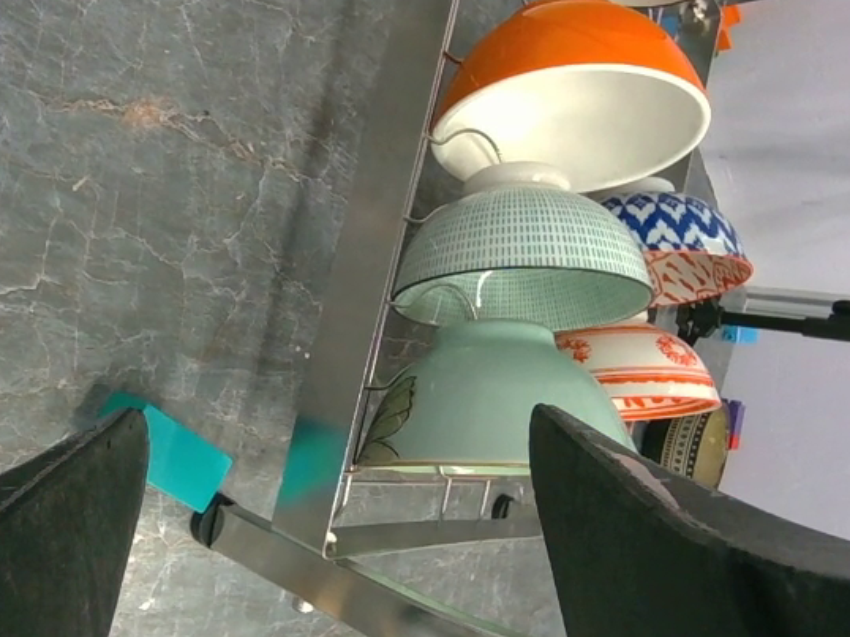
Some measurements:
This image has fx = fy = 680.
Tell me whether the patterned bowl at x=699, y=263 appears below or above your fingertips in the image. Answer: In the image, the patterned bowl at x=699, y=263 is above the fingertips.
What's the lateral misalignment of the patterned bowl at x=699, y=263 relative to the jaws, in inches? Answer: Roughly 7.4 in to the right.
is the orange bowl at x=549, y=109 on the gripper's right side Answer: yes
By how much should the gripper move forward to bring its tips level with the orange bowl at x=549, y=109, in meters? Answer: Still 0.202 m.
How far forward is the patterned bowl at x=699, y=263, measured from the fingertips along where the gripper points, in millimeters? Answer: Approximately 169 mm.
